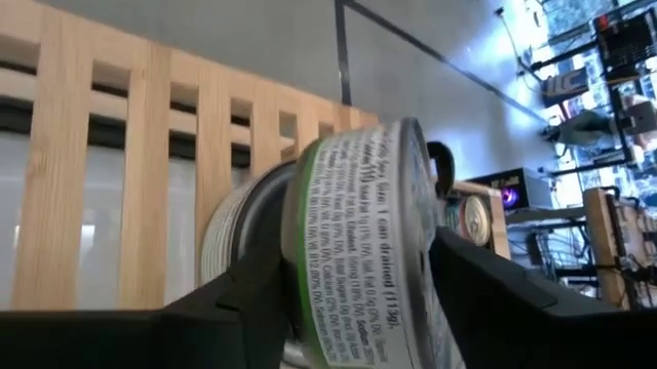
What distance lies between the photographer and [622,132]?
3198 mm

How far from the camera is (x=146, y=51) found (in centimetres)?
13.7

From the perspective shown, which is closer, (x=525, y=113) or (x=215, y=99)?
(x=215, y=99)

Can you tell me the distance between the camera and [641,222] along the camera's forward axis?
1909 mm

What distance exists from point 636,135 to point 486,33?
1.731 m

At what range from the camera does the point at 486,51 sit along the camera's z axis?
3305 mm

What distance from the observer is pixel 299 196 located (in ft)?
0.290

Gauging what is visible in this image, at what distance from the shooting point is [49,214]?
0.105 meters

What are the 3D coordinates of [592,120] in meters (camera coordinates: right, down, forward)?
(2.721, -0.700, 3.422)

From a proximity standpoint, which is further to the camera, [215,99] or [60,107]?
[215,99]

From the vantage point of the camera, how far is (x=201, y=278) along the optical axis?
13.5cm

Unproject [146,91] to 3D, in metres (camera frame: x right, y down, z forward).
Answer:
(-0.075, -0.039, 0.134)

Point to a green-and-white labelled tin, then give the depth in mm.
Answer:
[359, 215], 80 mm

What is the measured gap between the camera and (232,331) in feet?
0.177

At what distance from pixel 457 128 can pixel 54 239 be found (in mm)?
2726

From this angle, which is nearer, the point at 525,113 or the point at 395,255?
the point at 395,255

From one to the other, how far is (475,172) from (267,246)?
280.5cm

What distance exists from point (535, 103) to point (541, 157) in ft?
2.343
